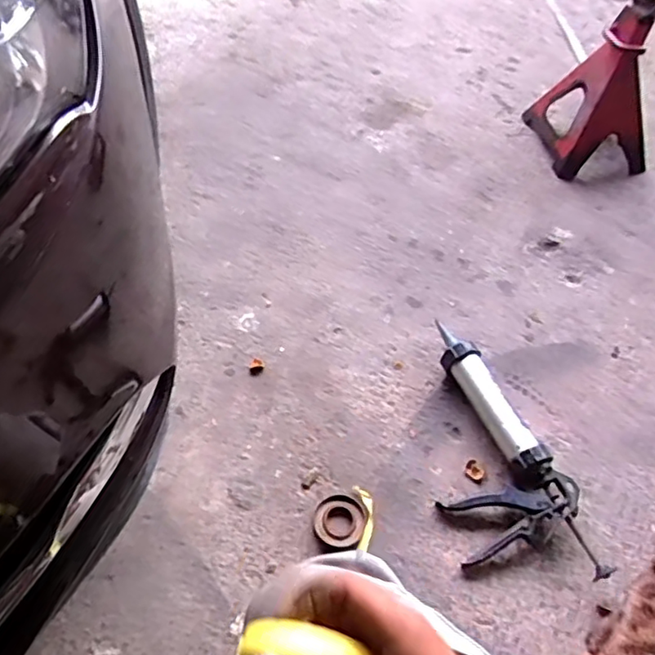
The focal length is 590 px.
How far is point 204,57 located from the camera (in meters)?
1.63

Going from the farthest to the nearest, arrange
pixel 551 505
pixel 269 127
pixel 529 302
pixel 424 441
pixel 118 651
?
pixel 269 127 → pixel 529 302 → pixel 424 441 → pixel 551 505 → pixel 118 651

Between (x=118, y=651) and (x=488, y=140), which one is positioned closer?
(x=118, y=651)

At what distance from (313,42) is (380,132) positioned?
435 millimetres

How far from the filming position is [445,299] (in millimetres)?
1149

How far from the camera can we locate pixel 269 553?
0.84 meters

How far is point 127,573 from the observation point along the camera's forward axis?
0.82 metres

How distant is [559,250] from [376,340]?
0.47m

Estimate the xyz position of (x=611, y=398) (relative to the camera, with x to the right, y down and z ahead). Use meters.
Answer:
(0.499, 0.124, 1.020)

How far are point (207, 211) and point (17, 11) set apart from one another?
0.92 m

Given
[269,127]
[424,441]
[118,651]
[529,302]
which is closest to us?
[118,651]

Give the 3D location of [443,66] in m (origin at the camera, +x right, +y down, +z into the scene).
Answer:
(0.325, -0.730, 1.621)

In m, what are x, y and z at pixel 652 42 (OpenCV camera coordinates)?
(0.927, -0.815, 1.642)

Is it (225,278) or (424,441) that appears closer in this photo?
(424,441)

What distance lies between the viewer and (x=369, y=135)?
145.2 centimetres

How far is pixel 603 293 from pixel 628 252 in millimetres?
146

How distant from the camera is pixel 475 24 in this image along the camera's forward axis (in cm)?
169.7

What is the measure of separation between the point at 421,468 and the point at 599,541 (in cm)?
27.7

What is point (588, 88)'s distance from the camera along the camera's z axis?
4.504ft

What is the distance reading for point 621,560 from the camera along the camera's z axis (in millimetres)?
849

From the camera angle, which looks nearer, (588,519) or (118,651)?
(118,651)

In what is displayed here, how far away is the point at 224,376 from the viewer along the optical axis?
1.02 metres

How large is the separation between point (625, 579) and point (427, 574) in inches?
11.07
